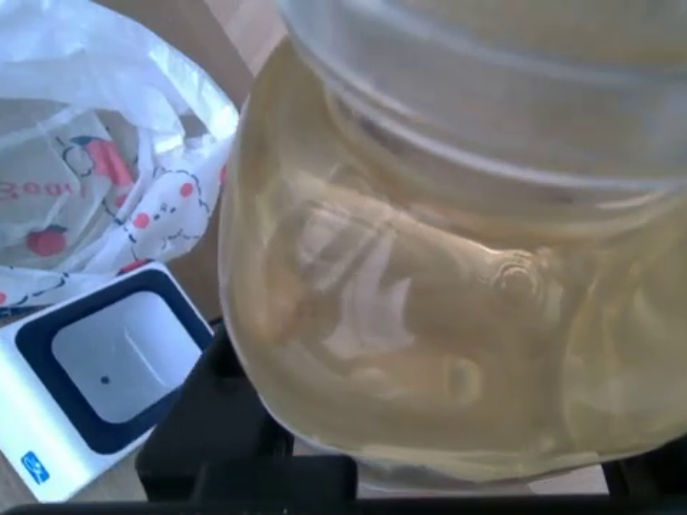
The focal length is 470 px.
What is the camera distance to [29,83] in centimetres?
37.2

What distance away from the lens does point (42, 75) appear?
14.72 inches

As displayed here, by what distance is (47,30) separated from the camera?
0.360m

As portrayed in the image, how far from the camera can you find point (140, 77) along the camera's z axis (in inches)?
15.84

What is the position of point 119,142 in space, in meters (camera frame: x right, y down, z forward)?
(-0.189, -0.098, 0.412)

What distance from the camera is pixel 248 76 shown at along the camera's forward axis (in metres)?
0.472

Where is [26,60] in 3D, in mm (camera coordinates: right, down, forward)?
(-233, -146, 364)

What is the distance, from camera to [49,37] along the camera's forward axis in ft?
1.191

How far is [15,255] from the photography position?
0.330m

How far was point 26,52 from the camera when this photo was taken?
0.361 metres

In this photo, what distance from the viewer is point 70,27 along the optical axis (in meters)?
0.366

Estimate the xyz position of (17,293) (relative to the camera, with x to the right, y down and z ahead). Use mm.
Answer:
(-184, 21, 281)
